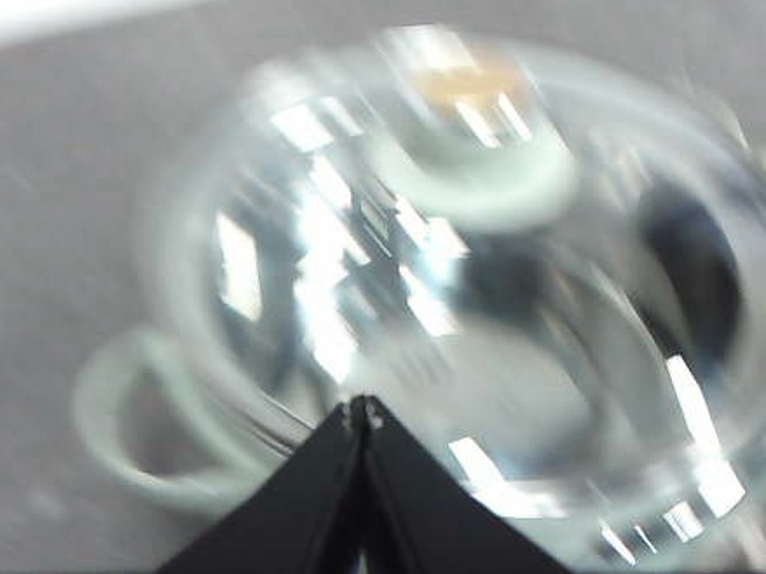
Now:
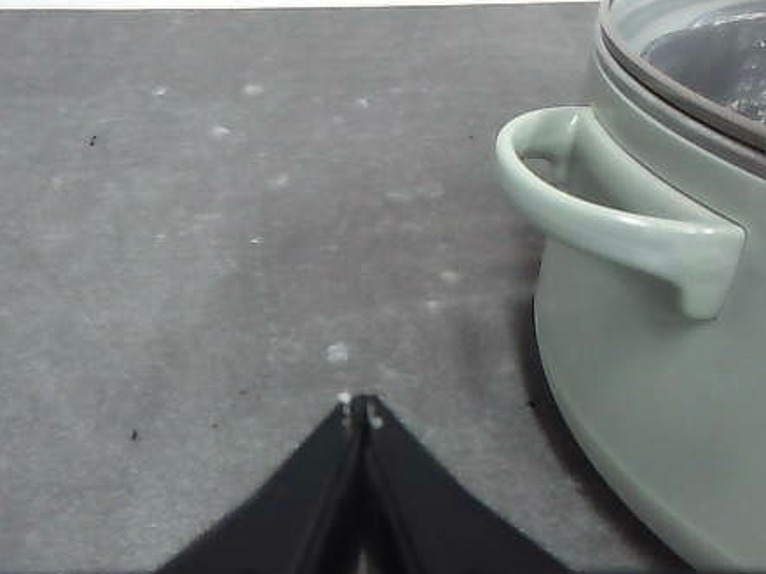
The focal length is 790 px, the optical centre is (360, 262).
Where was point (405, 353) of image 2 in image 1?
[103, 483]
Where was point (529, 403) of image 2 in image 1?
hidden
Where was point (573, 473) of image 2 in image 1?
hidden
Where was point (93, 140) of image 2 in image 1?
out of view
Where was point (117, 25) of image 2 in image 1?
out of view
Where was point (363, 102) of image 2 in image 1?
[31, 189]
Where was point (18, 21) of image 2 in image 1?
out of view
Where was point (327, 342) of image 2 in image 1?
[33, 495]
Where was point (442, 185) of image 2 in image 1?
[118, 280]
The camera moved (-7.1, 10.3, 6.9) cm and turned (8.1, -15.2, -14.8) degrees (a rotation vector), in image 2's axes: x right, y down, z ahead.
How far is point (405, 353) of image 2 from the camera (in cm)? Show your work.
In image 1: (103, 483)
Lens distortion: small
Corrected for the turn = (103, 483) rotated by (-8.1, 15.2, 14.8) degrees = (252, 545)
Parallax in y = 545 - 353 = 192 px
Pixels from centre = 545 - 262 = 283 px
Depth = (focal length * move down - pixels from centre * move ahead) / parallax = (790 * 10.3 - 283 * 6.9) / 192 = (8137 - 1952.7) / 192 = 6184.3 / 192 = 32.2 cm
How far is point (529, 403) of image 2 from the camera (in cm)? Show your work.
In image 1: hidden, so can't triangulate
Depth ≈ 29.9 cm
